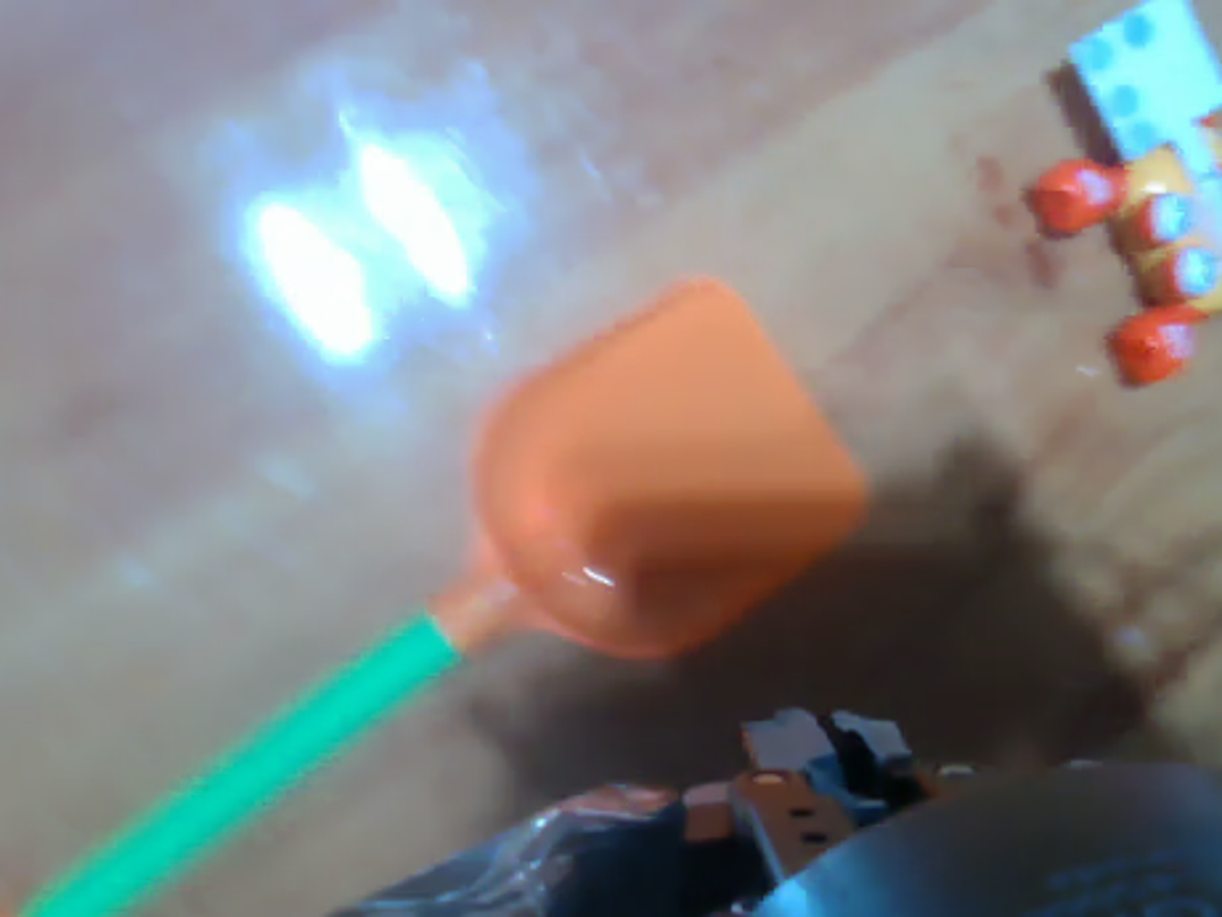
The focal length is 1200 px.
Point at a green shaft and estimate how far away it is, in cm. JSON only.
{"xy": [189, 822], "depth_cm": 36.7}
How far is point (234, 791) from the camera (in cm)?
36.7
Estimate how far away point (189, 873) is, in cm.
37.3
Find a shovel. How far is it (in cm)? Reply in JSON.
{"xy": [666, 473], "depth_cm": 37.5}
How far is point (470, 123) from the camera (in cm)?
36.8
